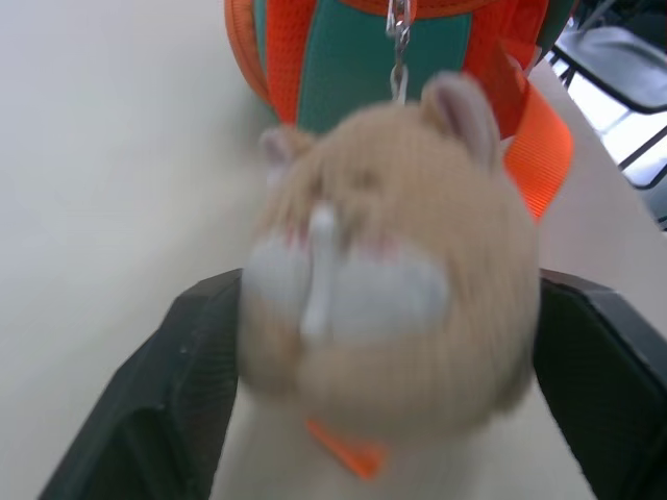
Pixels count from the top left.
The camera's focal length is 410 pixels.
The distance between the lens and the point at (414, 352) is 2.8 inches.
The actual distance between the point at (467, 245) and the point at (517, 381) is close to 1.1 inches.
Along the camera's viewing axis, the point at (297, 136) is 4.2 inches out.
The distance between the lens and the point at (385, 403) is 2.7 inches.
The 3D distance between the point at (414, 352) and the point at (385, 403) comes to 0.4 inches.
